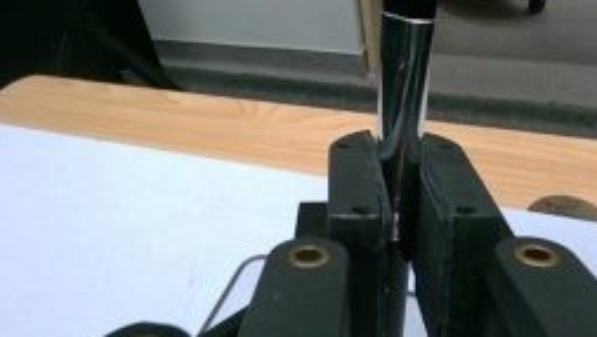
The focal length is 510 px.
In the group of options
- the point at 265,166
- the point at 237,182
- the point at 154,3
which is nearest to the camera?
the point at 237,182

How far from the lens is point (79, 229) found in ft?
1.14

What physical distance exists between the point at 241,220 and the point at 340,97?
1.16m

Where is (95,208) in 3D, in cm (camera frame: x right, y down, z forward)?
(-13.5, 2.6, 36.0)

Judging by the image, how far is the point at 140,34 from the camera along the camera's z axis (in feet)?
5.27

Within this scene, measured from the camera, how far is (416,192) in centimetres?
9.3

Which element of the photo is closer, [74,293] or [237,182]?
[74,293]

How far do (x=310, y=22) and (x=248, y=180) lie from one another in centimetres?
119.5

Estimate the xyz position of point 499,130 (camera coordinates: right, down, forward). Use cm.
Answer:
(15.0, -2.8, 37.0)

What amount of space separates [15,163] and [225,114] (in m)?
0.17

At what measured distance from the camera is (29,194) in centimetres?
38.5

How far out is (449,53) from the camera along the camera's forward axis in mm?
1532

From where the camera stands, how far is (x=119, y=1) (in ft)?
4.97

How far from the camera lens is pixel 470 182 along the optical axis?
0.278 feet

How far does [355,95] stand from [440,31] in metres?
0.44

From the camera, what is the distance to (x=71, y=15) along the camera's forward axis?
1.44 metres

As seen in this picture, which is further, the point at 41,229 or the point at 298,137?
the point at 298,137

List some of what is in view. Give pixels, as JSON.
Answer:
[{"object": "brush", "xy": [404, 62]}]
